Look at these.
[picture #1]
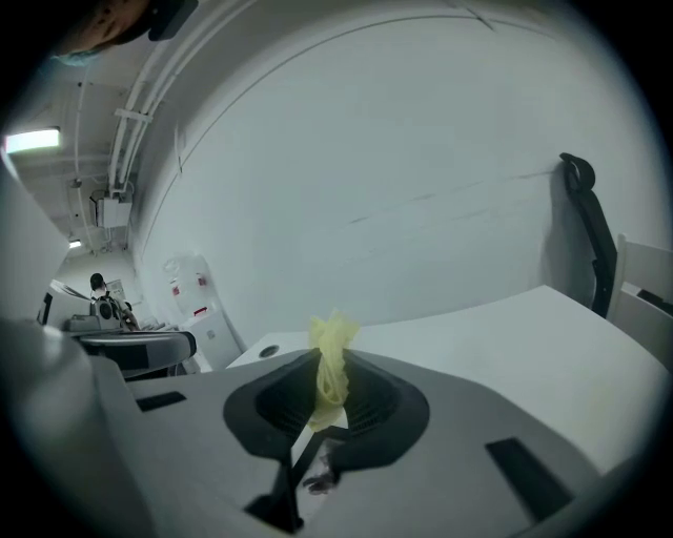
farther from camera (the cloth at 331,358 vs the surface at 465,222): The surface at 465,222
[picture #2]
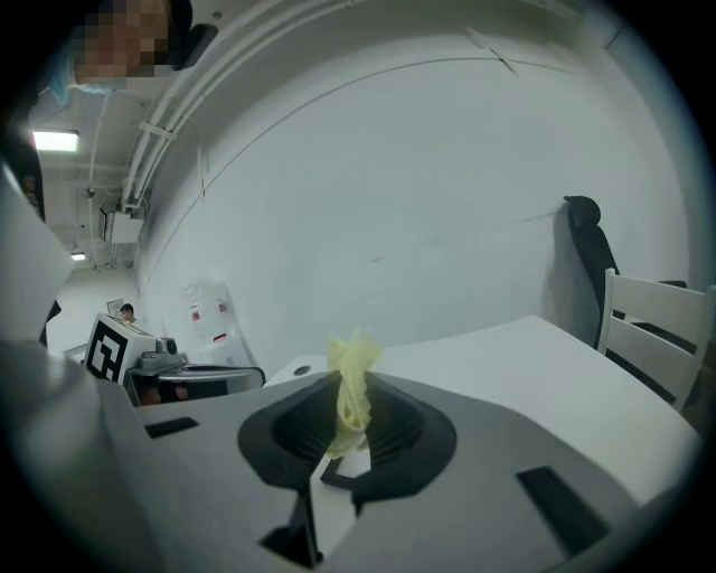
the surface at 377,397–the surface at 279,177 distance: 44.5 in
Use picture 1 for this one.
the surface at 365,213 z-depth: 22.8 in
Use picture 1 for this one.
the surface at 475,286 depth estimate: 19.5 in
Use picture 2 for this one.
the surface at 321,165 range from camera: 29.9 in
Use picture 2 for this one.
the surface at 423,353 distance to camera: 17.5 in
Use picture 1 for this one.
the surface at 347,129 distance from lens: 20.4 in
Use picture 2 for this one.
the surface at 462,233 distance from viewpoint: 24.9 in
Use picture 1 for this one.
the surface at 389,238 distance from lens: 22.4 in
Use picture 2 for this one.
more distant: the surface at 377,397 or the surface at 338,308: The surface at 338,308
